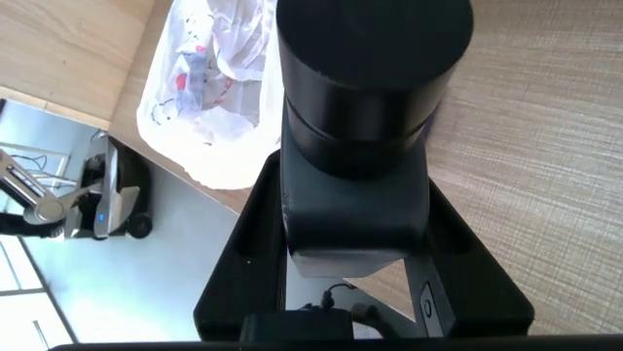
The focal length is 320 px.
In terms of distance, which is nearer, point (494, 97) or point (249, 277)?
point (249, 277)

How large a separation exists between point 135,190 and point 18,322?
1.319 m

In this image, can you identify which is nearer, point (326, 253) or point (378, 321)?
point (326, 253)

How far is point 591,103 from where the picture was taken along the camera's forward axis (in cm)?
24.2

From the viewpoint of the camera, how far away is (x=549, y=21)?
26.6 cm

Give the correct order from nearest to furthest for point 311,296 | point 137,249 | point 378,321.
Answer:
point 378,321 < point 311,296 < point 137,249

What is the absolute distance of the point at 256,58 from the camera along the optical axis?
0.437m

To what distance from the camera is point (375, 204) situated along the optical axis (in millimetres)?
79

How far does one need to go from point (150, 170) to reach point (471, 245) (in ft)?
6.355

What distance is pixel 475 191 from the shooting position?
27.3 centimetres

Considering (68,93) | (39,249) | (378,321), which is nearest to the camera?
(68,93)

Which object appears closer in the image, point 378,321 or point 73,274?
point 378,321

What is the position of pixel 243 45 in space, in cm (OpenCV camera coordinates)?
(-9.4, -18.3, 44.9)

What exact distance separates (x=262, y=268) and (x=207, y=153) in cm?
30.2

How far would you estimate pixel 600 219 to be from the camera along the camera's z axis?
22.6cm

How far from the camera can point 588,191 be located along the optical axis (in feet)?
0.763

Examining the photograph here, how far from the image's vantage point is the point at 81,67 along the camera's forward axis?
62.8 centimetres

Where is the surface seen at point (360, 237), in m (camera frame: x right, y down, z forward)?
(0.013, 0.016, 0.081)

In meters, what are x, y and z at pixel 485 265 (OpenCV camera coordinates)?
(0.044, 0.023, 0.079)

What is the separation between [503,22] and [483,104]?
0.254ft

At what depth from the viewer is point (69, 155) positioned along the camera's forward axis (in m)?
2.452

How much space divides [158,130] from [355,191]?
42.1cm

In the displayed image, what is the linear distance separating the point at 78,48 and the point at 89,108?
0.118 meters
